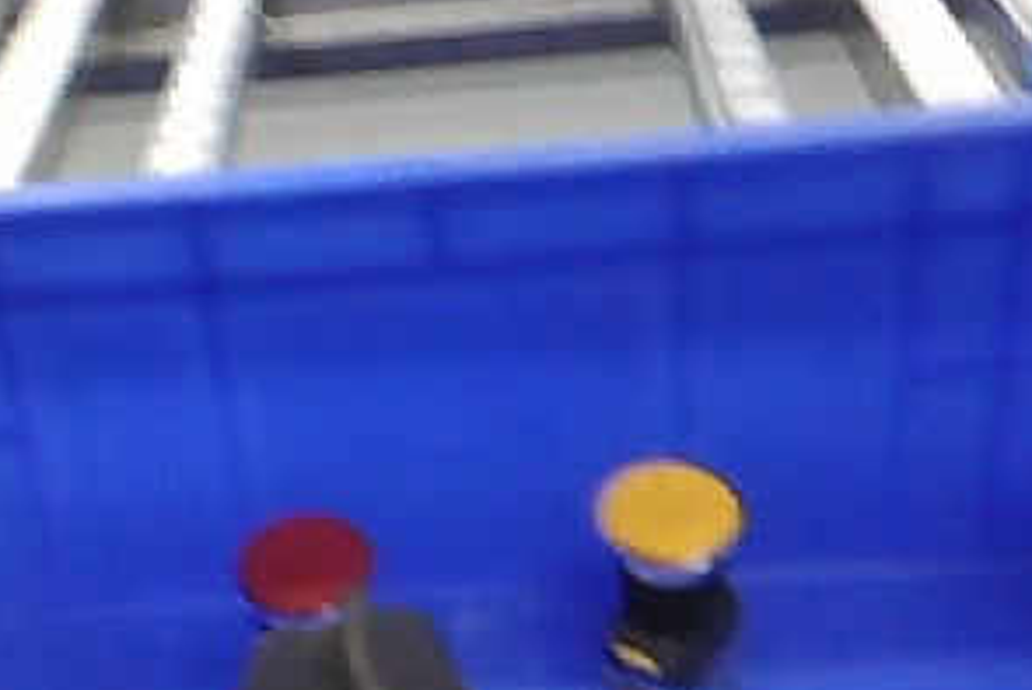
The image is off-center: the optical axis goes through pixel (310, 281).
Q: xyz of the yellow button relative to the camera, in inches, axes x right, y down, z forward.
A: (3.9, 2.5, 18.8)
